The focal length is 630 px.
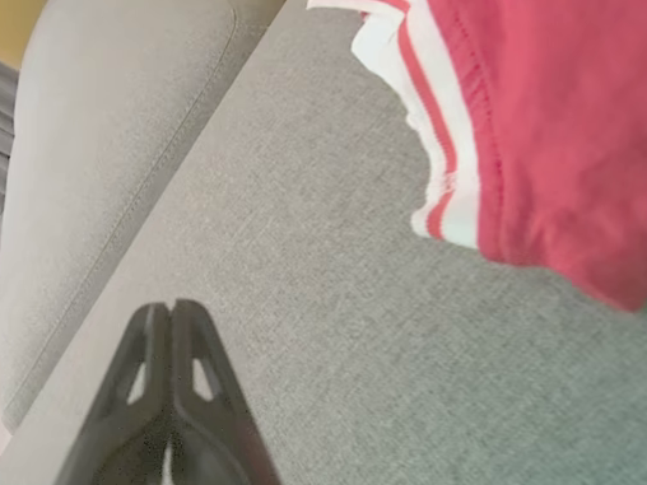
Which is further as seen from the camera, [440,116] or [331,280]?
[331,280]

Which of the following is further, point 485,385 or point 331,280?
point 331,280

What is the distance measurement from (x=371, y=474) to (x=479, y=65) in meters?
0.106

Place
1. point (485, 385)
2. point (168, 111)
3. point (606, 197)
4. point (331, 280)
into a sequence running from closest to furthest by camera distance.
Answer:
point (606, 197)
point (485, 385)
point (331, 280)
point (168, 111)

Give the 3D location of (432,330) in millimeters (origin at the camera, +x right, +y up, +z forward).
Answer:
(28, -24, 180)

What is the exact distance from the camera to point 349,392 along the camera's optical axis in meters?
0.190

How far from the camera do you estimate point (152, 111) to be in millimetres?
600

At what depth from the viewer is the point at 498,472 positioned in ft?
0.497

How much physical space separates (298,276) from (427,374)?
69 mm

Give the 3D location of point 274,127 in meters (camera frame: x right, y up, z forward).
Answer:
(-0.023, 0.054, 0.300)

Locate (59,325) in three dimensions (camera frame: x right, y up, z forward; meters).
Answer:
(-0.269, -0.085, 0.606)

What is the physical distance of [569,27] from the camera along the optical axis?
143mm

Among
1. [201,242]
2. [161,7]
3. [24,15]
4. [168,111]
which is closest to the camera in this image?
[201,242]

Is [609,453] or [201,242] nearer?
[609,453]

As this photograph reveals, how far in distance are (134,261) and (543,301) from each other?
0.896 feet

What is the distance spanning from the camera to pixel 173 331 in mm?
90

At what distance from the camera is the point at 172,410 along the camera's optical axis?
0.077m

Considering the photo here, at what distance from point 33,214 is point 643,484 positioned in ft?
2.494

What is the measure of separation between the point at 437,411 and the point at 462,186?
2.23 inches

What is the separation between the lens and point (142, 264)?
0.362m

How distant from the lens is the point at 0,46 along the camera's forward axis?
2.470 meters

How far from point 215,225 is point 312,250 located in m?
0.082

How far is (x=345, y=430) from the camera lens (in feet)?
0.604
